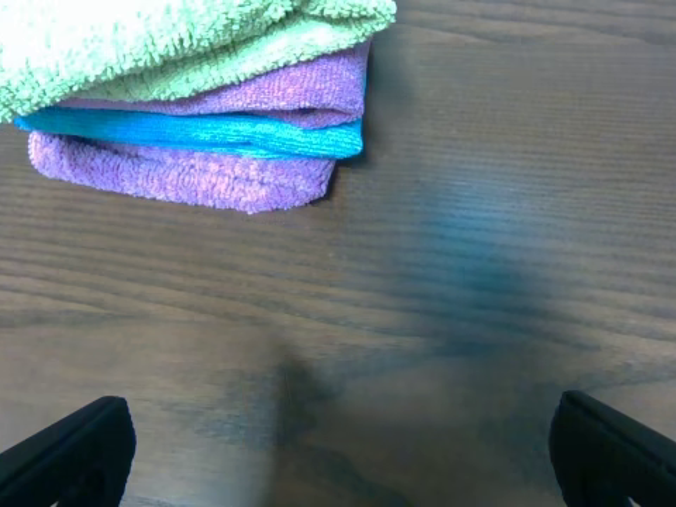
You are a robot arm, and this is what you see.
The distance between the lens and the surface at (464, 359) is 0.178m.
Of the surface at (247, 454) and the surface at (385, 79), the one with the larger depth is the surface at (385, 79).
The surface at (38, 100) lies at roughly 0.144m from the camera.
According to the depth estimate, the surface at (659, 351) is 0.174m from the camera.
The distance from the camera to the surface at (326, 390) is 0.176m.
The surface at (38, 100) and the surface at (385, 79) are 0.170m apart.
